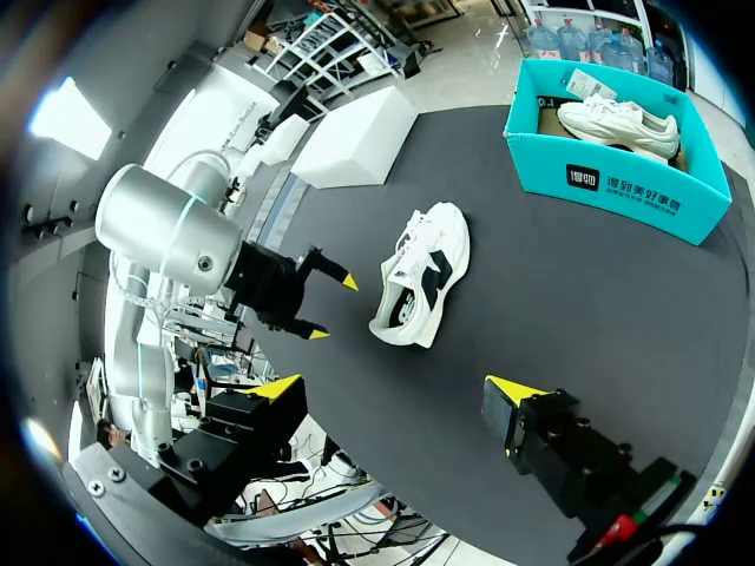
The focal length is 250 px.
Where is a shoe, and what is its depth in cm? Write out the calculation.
Position in the image: (424, 277)
Endpoints: (387, 258), (452, 288)
Apparent span = sqrt((452 - 387)^2 + (288 - 258)^2) = 72 px
True span ≈ 12.7 cm
Depth = focal length * true span / apparent span = 250 * 12.7 / 72 = 44.1 cm
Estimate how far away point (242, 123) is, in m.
2.69
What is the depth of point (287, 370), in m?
0.71
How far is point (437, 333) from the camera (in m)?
0.45
